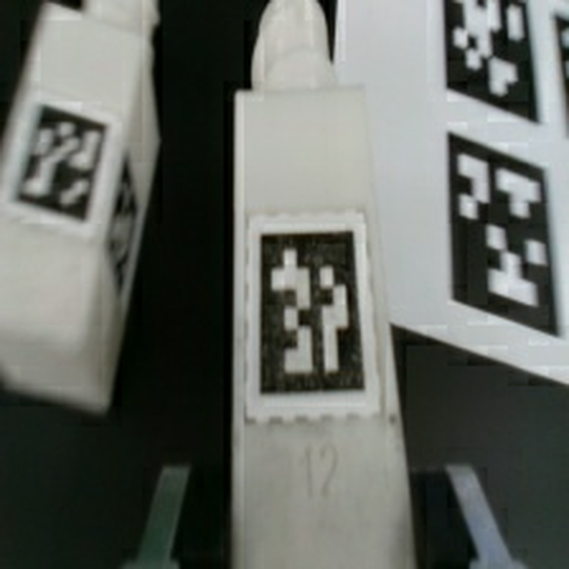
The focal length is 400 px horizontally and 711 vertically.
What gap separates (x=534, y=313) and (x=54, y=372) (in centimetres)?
17.0

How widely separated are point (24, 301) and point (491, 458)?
5.86 inches

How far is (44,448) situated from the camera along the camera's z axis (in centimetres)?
12.3

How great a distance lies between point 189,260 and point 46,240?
0.047 m

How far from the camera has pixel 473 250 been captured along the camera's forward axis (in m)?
0.164

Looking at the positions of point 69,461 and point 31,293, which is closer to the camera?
point 31,293

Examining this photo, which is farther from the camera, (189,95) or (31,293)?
(189,95)

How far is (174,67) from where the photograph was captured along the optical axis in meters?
0.165

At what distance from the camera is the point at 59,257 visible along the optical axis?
0.106 metres

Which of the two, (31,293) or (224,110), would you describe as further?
(224,110)

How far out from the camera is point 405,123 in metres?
0.175

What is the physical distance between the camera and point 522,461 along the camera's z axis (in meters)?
0.145

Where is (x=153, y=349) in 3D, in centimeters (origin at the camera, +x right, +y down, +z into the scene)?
(-4.5, 1.3, 13.5)

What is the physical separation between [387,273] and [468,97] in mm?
70

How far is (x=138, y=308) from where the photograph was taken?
0.138 m

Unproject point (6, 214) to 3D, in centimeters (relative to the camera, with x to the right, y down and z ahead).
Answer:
(-7.5, -1.0, 10.7)

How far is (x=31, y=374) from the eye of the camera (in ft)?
0.380

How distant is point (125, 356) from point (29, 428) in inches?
1.17

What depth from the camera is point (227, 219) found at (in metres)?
0.151

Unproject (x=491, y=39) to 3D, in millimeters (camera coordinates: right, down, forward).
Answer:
(99, -66, 197)

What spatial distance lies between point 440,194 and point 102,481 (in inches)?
5.50

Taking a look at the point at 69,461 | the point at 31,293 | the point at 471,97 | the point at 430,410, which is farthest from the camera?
the point at 471,97

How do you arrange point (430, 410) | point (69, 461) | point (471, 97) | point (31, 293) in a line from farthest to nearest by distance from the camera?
point (471, 97) → point (430, 410) → point (69, 461) → point (31, 293)
